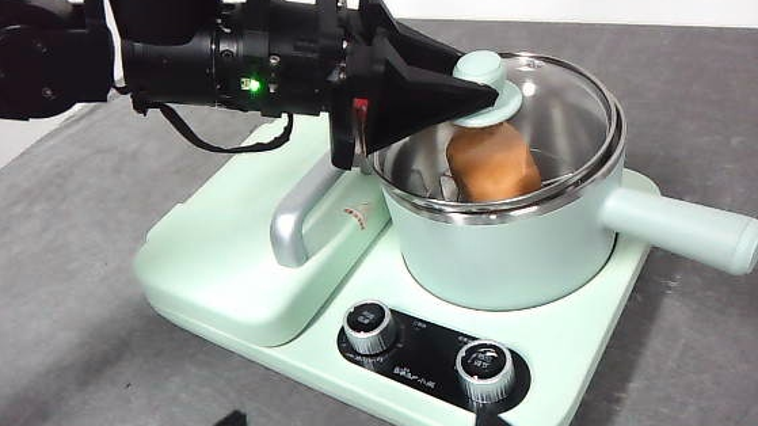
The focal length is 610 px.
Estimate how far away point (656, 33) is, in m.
0.67
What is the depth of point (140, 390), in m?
0.51
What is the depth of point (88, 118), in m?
0.88
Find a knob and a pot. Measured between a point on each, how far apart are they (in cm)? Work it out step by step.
Knob: pixel (368, 324), depth: about 39.7 cm
Pot: pixel (522, 251), depth: about 36.3 cm
Difference across the image: about 10.2 cm
Depth difference = 39.7 - 36.3 = 3.4 cm
Total distance = sqrt(difference across the image^2 + depth difference^2) = sqrt(10.2^2 + 3.4^2) = 10.8 cm
